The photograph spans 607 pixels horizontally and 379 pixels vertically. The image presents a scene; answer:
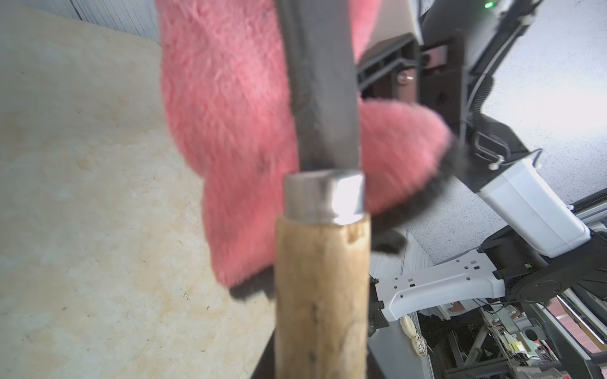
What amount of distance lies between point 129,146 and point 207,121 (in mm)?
385

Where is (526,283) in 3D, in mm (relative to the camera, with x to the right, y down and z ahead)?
(303, 108, 297)

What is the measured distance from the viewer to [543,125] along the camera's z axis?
1.579 feet

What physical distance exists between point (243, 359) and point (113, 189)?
29.7cm

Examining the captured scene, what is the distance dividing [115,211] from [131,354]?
0.168 metres

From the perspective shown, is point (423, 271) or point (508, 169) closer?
point (508, 169)

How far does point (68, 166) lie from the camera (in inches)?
10.74

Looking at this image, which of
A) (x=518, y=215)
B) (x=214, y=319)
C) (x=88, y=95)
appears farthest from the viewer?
(x=88, y=95)

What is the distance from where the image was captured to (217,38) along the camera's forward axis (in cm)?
7.0

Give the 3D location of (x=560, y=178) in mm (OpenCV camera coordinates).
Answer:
(604, -53, 511)

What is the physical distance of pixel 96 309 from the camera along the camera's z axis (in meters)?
0.228

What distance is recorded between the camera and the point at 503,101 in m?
0.483

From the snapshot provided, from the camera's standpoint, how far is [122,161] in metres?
0.326

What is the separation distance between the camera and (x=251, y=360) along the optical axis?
0.327 metres

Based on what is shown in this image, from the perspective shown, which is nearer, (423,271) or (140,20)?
(423,271)

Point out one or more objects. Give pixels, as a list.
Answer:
- handle (321,295)

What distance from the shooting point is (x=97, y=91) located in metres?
0.354

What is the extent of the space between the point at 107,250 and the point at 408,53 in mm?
361
